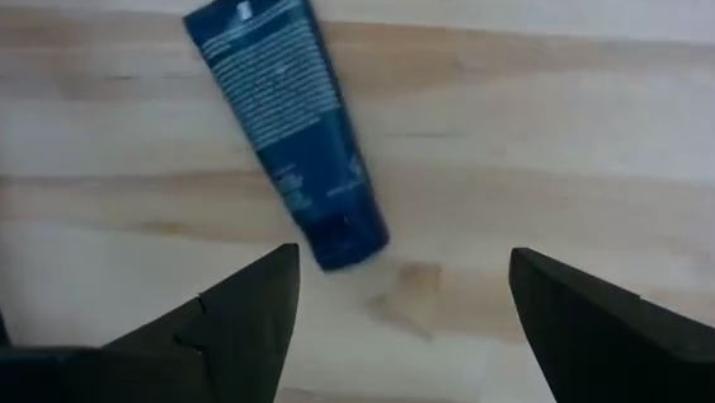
how far r the fingers from the dark blue squeeze tube @ column 255, row 34 Answer: 91 millimeters
